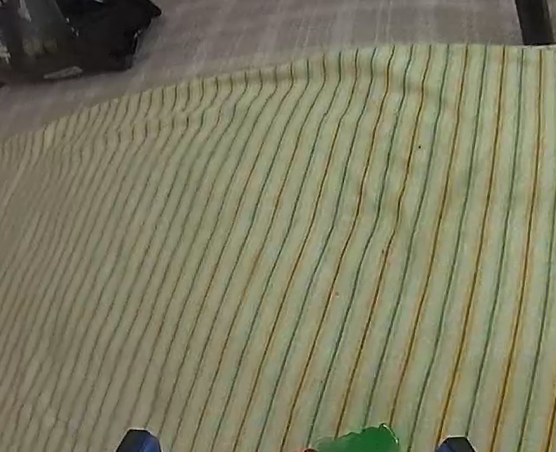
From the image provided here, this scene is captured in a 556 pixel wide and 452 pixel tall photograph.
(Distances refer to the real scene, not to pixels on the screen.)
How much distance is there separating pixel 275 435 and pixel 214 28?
27.3 centimetres

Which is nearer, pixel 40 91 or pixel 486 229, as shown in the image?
pixel 486 229

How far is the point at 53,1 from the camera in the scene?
1.040 feet

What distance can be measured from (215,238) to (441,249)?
0.339ft

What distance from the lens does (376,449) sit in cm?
16.7

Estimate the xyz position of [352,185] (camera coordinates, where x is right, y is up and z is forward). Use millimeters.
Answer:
(32, 18, 232)

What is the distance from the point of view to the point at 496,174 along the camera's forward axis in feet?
0.670

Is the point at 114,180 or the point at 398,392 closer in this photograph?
the point at 398,392

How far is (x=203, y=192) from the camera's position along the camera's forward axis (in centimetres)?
26.3

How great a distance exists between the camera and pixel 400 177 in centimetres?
22.3

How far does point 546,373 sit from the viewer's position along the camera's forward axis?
157 mm

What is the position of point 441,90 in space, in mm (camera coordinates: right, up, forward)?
(76, 66, 237)

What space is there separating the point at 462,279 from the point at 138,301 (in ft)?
0.487

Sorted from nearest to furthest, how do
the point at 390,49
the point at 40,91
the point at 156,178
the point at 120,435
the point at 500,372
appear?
the point at 500,372 → the point at 120,435 → the point at 390,49 → the point at 156,178 → the point at 40,91

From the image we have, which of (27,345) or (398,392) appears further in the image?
(27,345)

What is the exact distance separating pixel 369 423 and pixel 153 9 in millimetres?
344

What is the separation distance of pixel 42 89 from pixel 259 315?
318 millimetres

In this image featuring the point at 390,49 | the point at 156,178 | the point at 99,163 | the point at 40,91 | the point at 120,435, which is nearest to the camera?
the point at 120,435

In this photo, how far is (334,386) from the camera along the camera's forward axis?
0.186 metres

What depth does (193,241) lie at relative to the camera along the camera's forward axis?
250mm

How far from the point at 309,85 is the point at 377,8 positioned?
0.071 m

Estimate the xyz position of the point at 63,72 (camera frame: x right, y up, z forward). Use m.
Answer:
(-0.168, 0.126, 0.385)

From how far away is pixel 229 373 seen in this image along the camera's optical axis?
20.6cm
